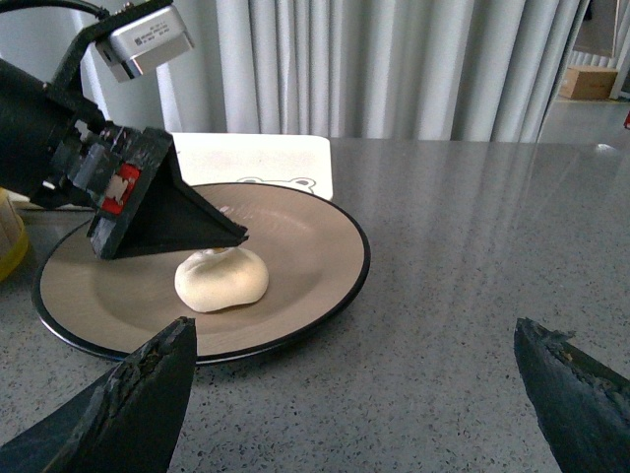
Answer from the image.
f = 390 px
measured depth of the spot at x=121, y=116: 68.3 cm
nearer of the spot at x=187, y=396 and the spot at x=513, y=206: The spot at x=187, y=396
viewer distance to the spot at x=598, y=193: 50.4 cm
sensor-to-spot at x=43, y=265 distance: 25.4 cm
